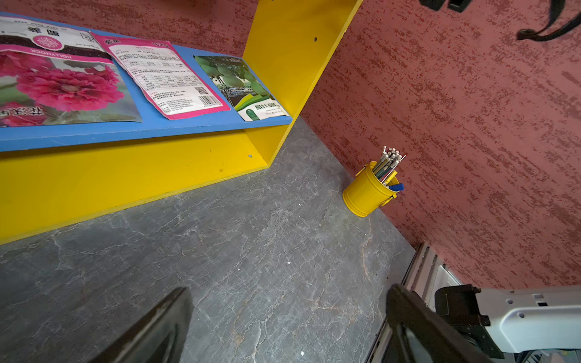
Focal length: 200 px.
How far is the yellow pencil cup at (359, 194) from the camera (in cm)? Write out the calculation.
Real span ≈ 11.0 cm
Opposite edges: (346, 204), (380, 181)
Span in the image = √((380 - 346)² + (204 - 181)²) = 41 px
Distance from the camera = focal length × real span / span in the image = 200 × 11.0 / 41 = 53.7 cm
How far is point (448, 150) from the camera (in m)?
0.541
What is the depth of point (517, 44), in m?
0.424
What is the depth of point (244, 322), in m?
0.291
